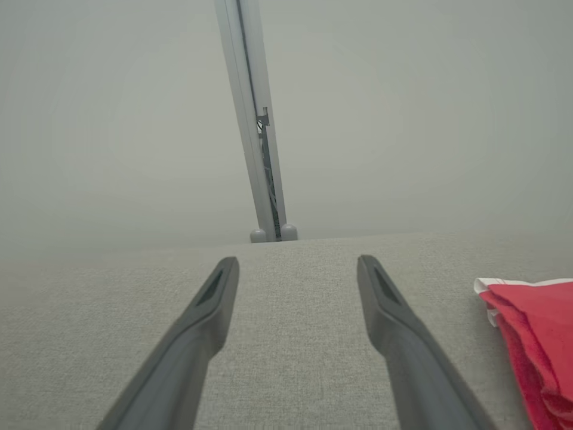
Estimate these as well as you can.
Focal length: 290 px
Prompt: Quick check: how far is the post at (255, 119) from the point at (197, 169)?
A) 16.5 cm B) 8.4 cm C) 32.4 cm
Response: A

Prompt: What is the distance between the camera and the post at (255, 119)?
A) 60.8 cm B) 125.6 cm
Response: A

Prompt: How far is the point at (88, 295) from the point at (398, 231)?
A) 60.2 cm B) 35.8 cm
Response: A

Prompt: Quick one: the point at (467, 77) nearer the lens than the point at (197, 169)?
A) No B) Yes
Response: B

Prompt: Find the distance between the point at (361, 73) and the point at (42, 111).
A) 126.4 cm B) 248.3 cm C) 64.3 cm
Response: C

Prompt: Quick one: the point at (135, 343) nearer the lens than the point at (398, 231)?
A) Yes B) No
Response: A

